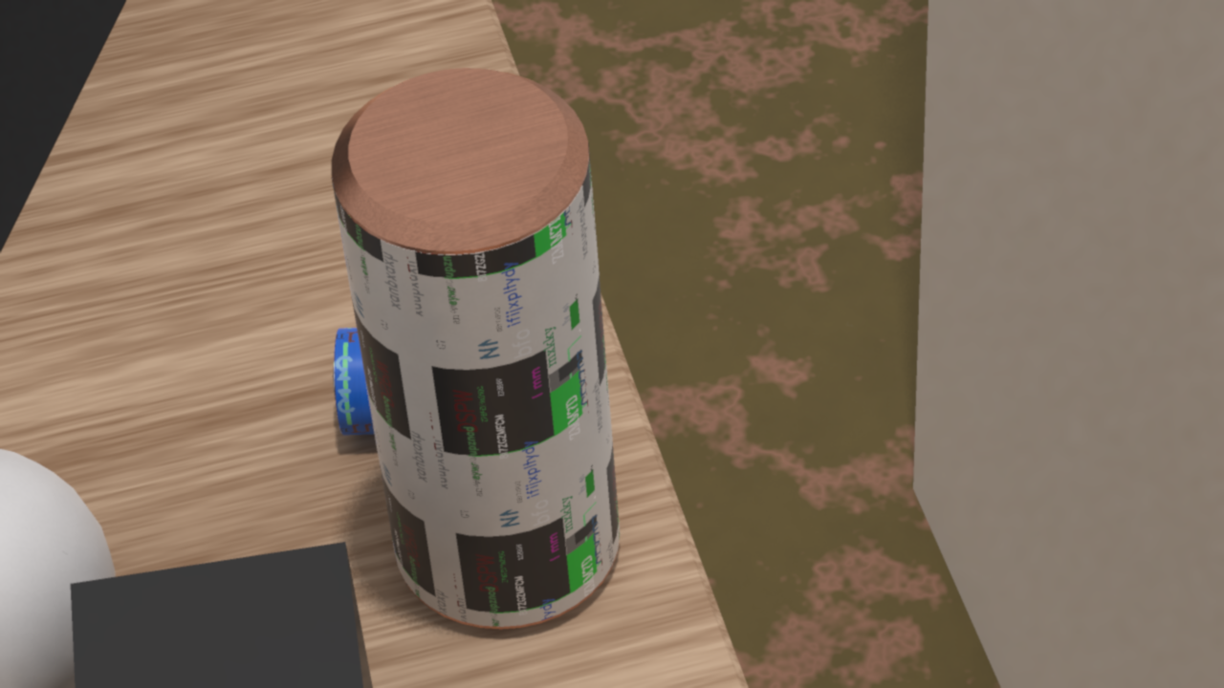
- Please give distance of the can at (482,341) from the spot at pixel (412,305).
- 17 mm
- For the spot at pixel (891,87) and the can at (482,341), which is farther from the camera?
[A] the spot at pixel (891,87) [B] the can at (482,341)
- A
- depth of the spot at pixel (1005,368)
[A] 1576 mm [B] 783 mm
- A
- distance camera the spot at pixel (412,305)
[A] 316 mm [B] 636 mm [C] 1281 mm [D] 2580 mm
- B
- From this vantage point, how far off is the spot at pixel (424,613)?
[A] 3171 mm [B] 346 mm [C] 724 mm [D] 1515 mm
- C
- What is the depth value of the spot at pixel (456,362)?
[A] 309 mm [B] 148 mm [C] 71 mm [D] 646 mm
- D
